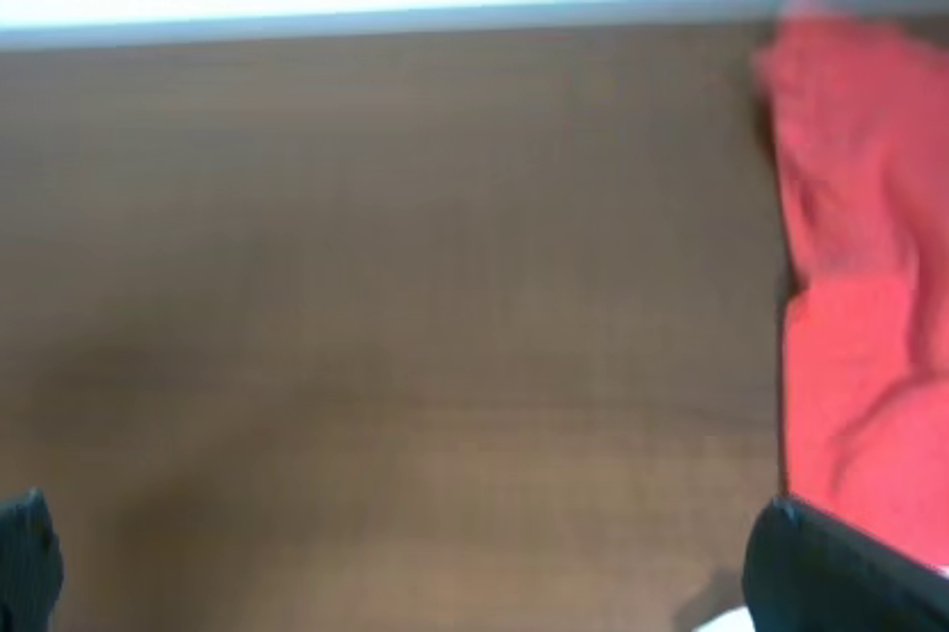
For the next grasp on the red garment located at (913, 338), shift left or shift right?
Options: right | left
right

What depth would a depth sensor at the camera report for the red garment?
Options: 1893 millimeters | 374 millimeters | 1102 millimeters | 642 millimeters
374 millimeters

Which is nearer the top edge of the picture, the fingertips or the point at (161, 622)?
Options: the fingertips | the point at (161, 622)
the fingertips

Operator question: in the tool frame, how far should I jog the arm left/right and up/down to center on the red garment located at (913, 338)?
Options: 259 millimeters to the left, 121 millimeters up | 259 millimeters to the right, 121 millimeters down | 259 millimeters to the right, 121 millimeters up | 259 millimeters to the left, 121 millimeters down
259 millimeters to the right, 121 millimeters down

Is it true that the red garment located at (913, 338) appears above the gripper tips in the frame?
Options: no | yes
yes

